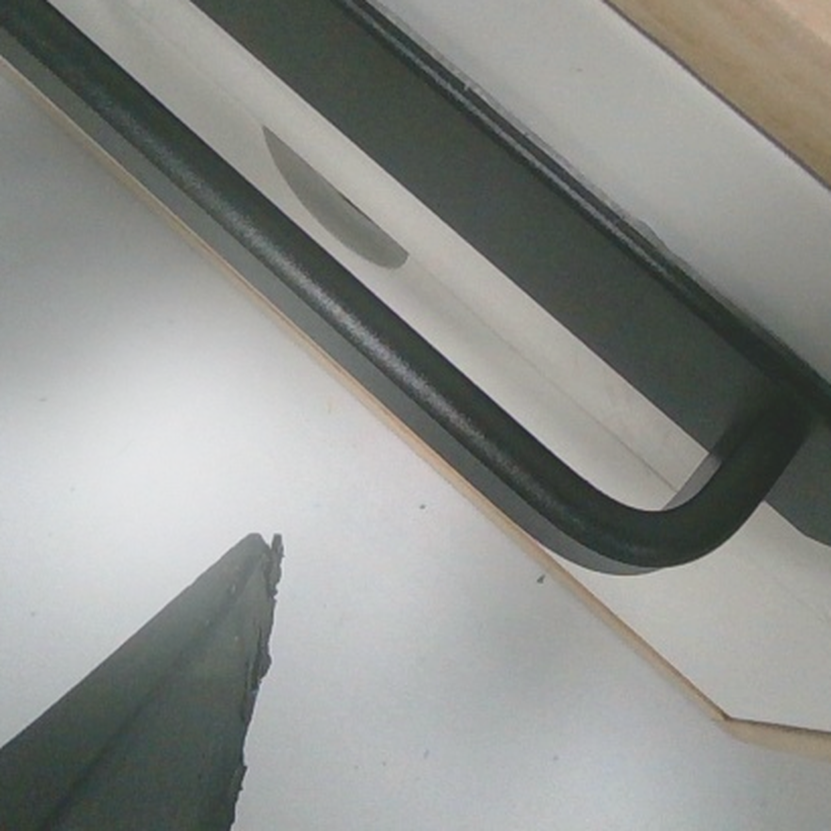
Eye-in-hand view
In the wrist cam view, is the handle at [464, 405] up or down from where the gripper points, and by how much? Up by 17 millimetres
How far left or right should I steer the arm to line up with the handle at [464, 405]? Left by 13 millimetres
